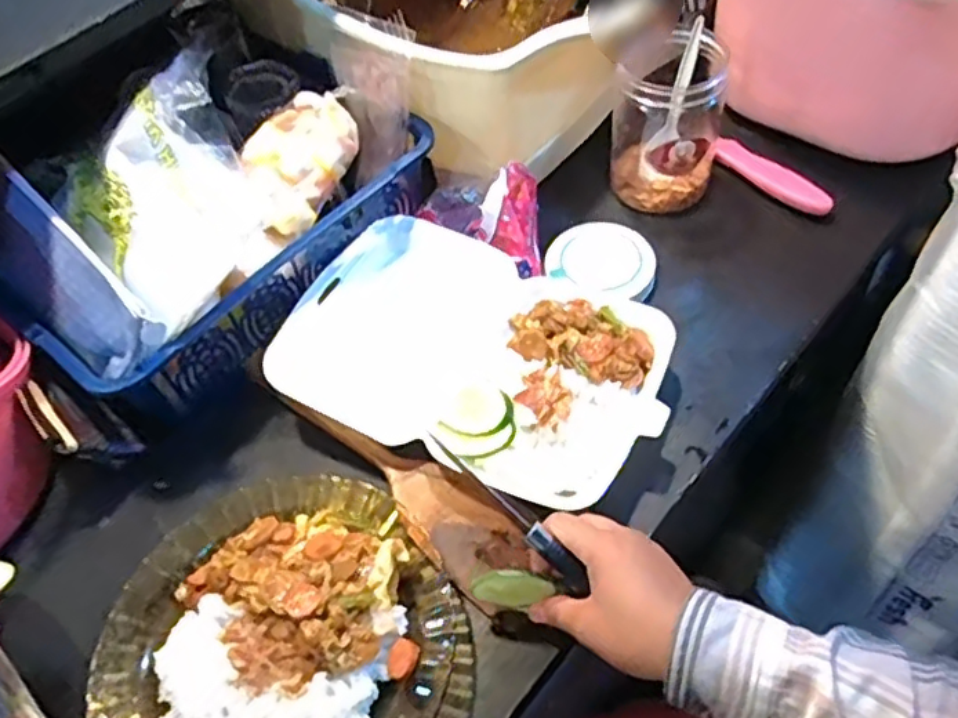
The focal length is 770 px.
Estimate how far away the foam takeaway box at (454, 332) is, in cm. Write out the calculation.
Opposite edges: (304, 292), (665, 429)
Real span across the view ≈ 28.9 cm
Apparent span = √((665 − 304)² + (429 − 292)²) = 386 px
Distance = focal length × real span / apparent span = 770 × 28.9 / 386 = 57.7 cm
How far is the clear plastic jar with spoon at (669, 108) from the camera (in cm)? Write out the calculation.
Opposite edges: (681, 28), (651, 214)
Real span across the view ≈ 15.9 cm
Apparent span = √((681 − 651)² + (214 − 28)²) = 188 px
Distance = focal length × real span / apparent span = 770 × 15.9 / 188 = 65.1 cm
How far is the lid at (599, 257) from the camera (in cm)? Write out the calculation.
Opposite edges: (546, 250), (655, 279)
Real span across the view ≈ 9.4 cm
Apparent span = √((655 − 546)² + (279 − 250)²) = 113 px
Distance = focal length × real span / apparent span = 770 × 9.4 / 113 = 64.1 cm
